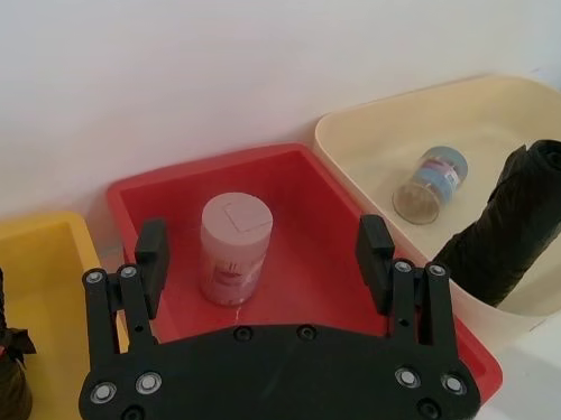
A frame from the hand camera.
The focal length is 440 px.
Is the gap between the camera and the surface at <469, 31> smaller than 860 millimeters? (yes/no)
Yes.

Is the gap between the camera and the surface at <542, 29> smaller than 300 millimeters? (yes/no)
No.

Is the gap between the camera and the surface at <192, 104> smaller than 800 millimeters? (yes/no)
Yes.

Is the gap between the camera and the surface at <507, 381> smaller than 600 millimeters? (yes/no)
Yes.

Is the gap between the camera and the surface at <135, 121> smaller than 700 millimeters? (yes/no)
Yes.

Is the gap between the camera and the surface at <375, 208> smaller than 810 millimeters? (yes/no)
Yes.

